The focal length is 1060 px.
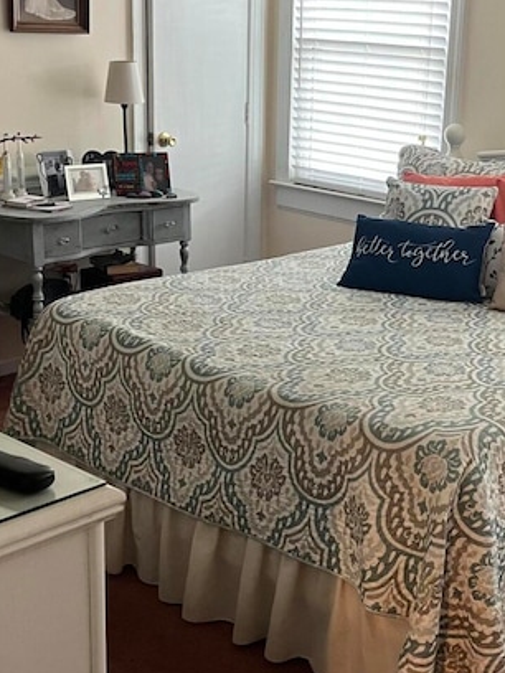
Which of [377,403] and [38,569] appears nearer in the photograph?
[38,569]

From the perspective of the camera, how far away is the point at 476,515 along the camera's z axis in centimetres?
228

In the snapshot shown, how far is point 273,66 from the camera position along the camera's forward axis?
564 centimetres

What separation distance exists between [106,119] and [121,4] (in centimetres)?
53

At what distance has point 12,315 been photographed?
464cm

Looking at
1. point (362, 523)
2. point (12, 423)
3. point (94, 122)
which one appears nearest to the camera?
point (362, 523)

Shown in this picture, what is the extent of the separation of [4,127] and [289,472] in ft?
8.72

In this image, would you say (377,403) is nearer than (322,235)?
Yes

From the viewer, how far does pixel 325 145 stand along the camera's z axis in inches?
215

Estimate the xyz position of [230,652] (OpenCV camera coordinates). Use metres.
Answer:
(-0.06, 0.82, 2.76)

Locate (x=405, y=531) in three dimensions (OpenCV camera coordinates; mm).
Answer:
(342, 438, 2344)

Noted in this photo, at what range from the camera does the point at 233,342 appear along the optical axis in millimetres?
2989

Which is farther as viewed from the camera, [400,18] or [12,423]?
[400,18]

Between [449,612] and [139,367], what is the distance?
1.12 m

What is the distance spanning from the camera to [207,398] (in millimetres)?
2778

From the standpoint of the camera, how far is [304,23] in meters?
5.43

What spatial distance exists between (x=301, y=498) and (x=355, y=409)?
0.26 metres

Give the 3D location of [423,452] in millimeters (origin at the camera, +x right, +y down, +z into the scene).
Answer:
(382, 260, 2340)

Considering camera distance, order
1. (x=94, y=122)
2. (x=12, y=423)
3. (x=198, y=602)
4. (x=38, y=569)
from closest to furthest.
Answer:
(x=38, y=569)
(x=198, y=602)
(x=12, y=423)
(x=94, y=122)

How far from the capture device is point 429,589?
2292 millimetres

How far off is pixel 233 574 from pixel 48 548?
1257 mm

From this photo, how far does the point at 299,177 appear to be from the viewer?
5.64 meters

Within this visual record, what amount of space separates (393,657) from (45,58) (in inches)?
128
